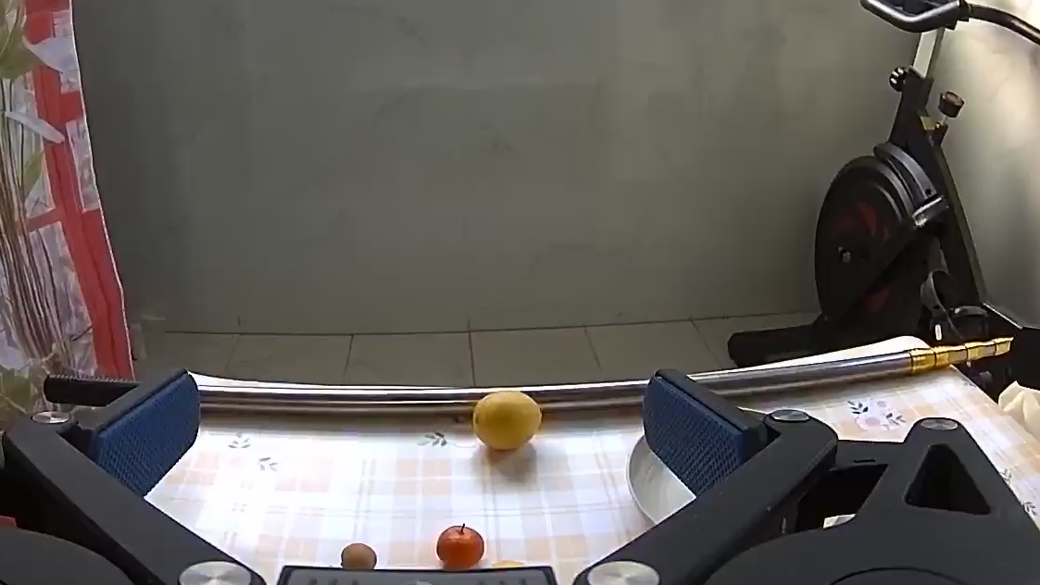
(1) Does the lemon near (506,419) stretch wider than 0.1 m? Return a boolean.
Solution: false
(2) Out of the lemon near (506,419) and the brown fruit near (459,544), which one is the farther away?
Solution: lemon
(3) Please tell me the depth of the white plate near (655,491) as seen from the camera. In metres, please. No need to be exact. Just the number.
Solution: 0.53
